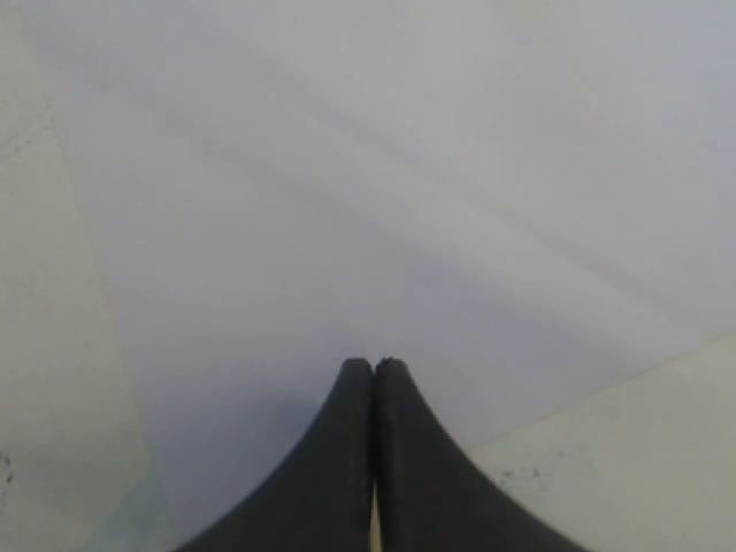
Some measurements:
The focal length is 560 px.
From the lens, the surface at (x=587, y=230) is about 15.3 cm away.
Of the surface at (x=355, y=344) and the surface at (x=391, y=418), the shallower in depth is the surface at (x=391, y=418).
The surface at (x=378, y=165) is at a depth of 14.9 cm.
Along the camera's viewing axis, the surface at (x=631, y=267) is 15.2 cm out.
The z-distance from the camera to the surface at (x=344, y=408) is 9.3 cm.
